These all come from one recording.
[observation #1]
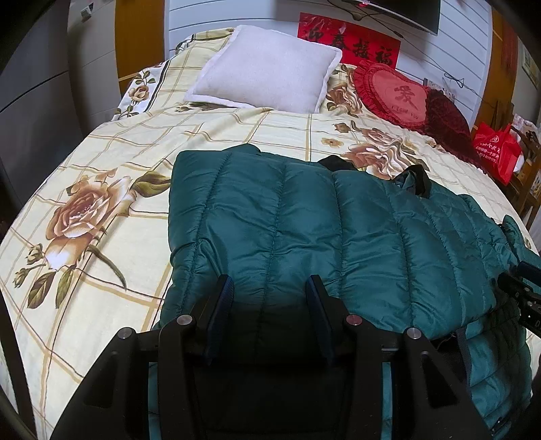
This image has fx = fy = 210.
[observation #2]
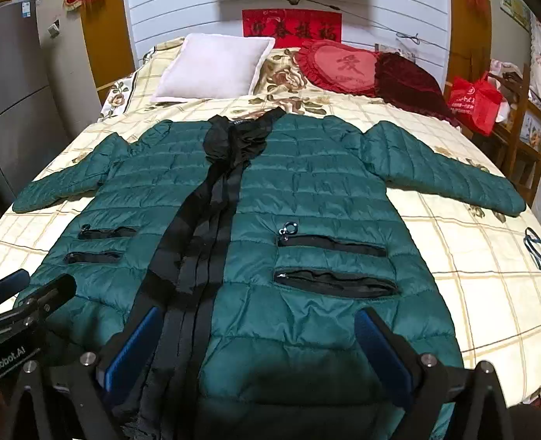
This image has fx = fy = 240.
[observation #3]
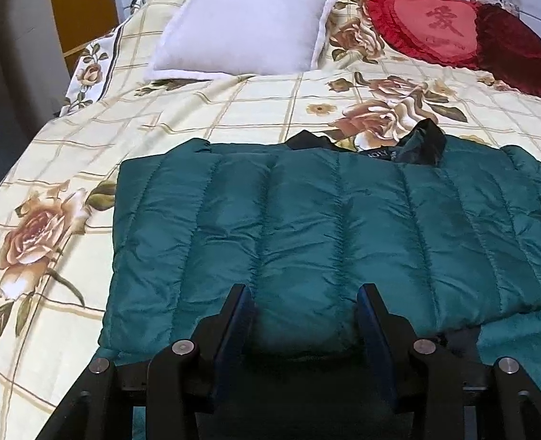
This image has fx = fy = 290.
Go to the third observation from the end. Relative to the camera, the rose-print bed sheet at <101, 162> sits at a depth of 27.7 cm.
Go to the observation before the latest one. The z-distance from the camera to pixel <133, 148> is 40.8 cm.
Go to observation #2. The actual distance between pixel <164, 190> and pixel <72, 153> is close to 56.3 cm.
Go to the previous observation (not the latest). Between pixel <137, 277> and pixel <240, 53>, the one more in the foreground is pixel <137, 277>.
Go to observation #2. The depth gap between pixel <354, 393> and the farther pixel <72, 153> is 41.5 cm.
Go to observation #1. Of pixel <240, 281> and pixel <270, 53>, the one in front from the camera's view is pixel <240, 281>.
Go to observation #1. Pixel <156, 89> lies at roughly 53.5 cm from the camera.
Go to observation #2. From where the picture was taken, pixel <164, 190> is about 29.1 cm away.
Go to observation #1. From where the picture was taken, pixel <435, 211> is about 16.3 cm away.
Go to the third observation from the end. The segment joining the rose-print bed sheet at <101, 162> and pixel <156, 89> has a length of 45.9 cm.
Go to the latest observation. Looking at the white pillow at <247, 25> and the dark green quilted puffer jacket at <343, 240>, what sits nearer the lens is the dark green quilted puffer jacket.
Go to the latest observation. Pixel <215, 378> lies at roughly 7.2 cm from the camera.
